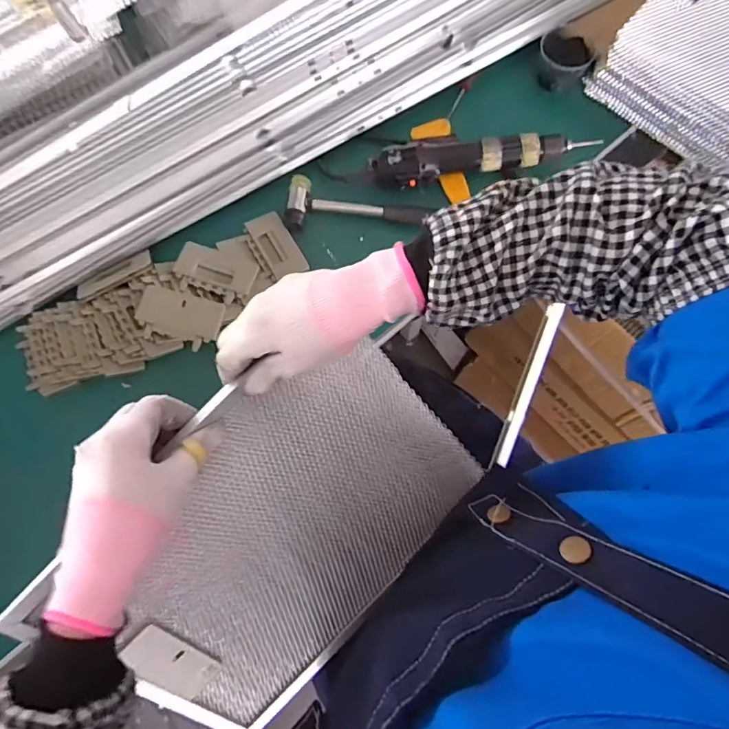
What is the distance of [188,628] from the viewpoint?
408 mm

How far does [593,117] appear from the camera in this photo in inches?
23.79

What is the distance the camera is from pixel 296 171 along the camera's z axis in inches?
22.56

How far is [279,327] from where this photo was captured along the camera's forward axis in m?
0.336

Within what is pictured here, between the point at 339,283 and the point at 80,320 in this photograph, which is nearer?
the point at 339,283

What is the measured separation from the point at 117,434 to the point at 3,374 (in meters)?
0.344

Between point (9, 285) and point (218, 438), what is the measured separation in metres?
0.350

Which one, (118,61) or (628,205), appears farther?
(118,61)

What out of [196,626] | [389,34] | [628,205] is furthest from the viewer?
[389,34]

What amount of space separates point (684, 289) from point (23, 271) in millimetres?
623

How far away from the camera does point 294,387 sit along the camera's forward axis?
1.328 feet

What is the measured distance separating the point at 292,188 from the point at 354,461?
328 mm

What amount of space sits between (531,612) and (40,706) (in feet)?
0.918

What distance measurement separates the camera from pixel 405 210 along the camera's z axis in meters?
0.569

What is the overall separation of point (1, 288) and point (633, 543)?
0.631m

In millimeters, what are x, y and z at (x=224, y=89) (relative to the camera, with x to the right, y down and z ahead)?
(-161, -316, 556)

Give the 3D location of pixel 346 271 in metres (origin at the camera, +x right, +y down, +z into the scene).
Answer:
(-0.012, -0.065, 0.337)

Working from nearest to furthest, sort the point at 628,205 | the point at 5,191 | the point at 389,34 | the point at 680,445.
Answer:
1. the point at 680,445
2. the point at 628,205
3. the point at 5,191
4. the point at 389,34

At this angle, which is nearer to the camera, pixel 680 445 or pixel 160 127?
pixel 680 445

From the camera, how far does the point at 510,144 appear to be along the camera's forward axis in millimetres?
552

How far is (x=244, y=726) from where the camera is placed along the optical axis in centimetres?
44.9

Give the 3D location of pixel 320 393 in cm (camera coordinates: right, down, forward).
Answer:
(-3.7, 2.4, 41.6)

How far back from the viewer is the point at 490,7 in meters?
0.587
